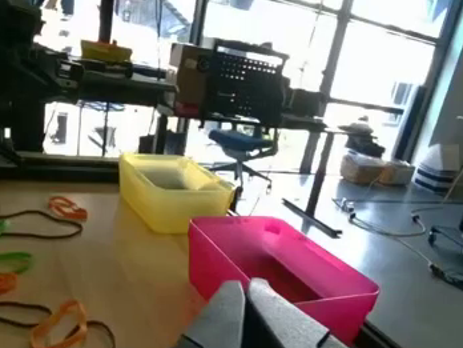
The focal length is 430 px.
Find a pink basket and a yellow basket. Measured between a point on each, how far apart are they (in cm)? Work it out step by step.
Pink basket: at (244, 248), depth ≈ 52.7 cm
Yellow basket: at (164, 191), depth ≈ 56.3 cm
Offset in the image plane ≈ 12.4 cm
Depth offset = 56.3 - 52.7 = 3.6 cm
Distance = √(offset in the image plane² + depth offset²) = √(12.4² + 3.6²) = 12.9 cm
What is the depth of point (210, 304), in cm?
8.9
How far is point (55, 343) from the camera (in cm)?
35.0
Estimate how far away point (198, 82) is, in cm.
243.0
